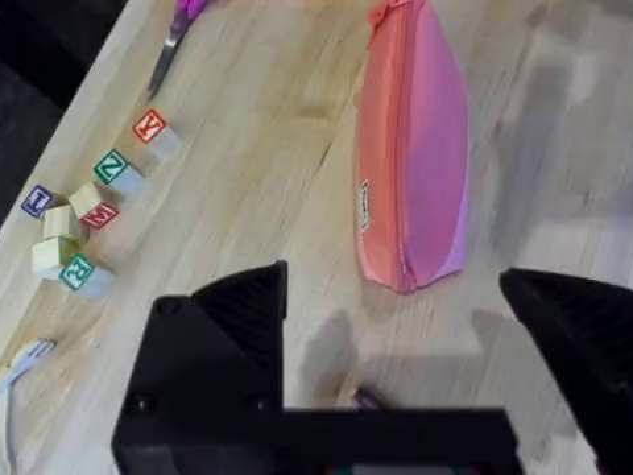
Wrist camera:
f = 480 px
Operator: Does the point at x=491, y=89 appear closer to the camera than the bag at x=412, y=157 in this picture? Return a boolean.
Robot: False
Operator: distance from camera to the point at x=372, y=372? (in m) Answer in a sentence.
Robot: The depth is 0.370 m.
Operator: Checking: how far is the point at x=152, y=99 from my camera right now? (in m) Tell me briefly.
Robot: Roughly 0.511 m from the viewpoint.
